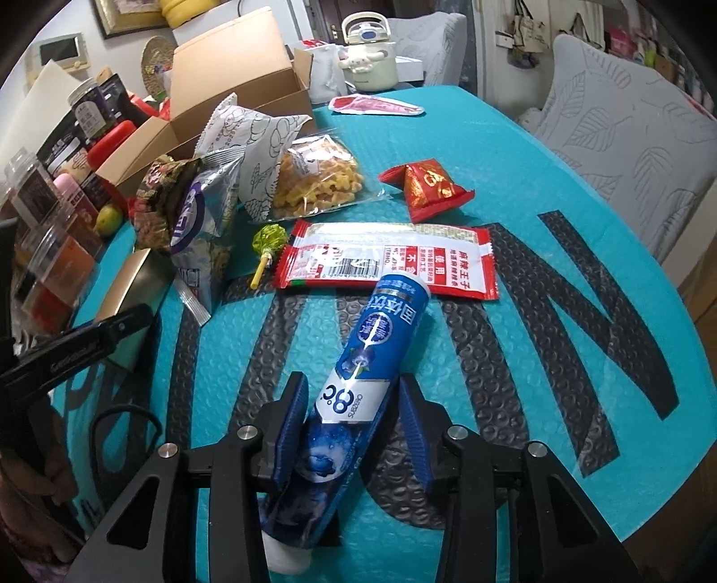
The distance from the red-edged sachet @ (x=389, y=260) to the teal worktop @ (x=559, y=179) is nineteen centimetres.
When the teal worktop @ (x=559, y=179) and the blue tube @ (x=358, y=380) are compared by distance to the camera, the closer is the blue tube.
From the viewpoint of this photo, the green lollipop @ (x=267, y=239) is eighteen centimetres away.
